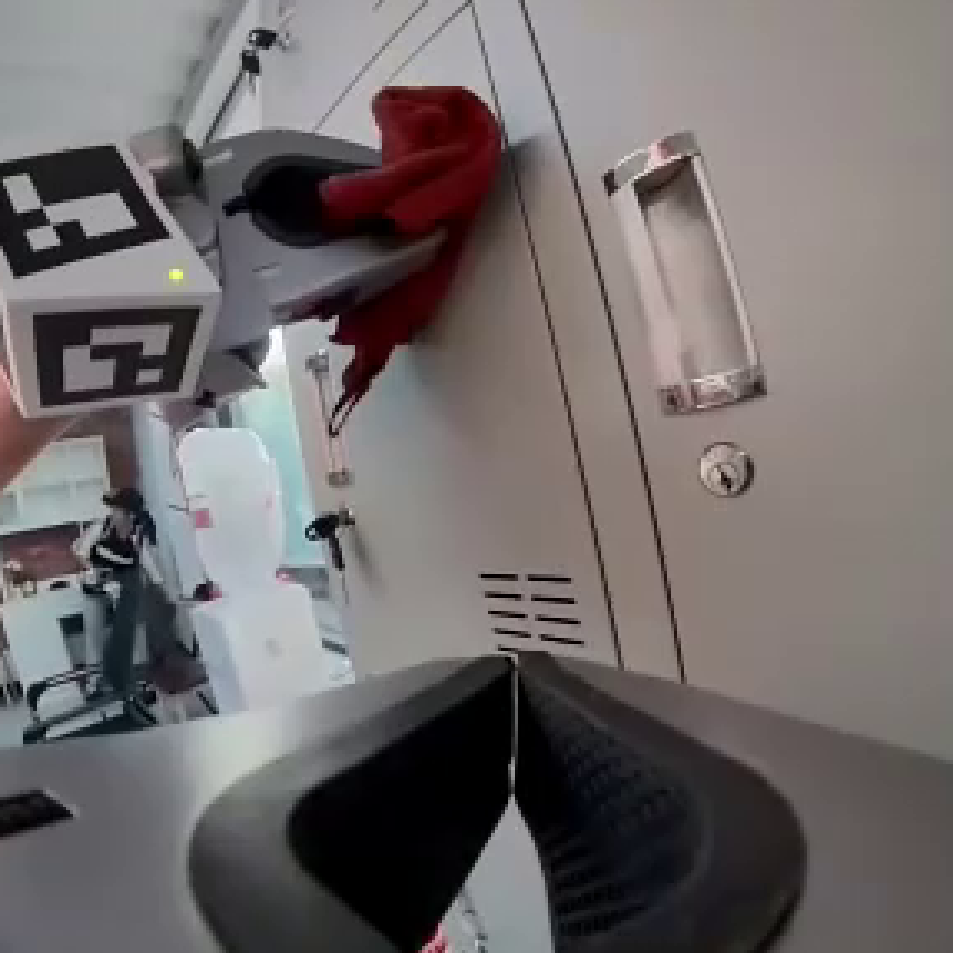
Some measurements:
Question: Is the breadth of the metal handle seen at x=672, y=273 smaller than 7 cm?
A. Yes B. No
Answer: A. Yes

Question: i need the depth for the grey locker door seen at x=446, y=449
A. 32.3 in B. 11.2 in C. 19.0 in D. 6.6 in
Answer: B. 11.2 in

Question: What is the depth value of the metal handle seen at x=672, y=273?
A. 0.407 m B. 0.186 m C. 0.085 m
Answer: B. 0.186 m

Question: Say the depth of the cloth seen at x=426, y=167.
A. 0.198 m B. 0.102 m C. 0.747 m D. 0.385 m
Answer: A. 0.198 m

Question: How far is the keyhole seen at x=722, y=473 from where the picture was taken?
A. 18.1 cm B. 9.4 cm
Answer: A. 18.1 cm

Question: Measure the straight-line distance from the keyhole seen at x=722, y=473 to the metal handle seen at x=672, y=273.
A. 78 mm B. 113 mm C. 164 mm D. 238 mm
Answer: A. 78 mm

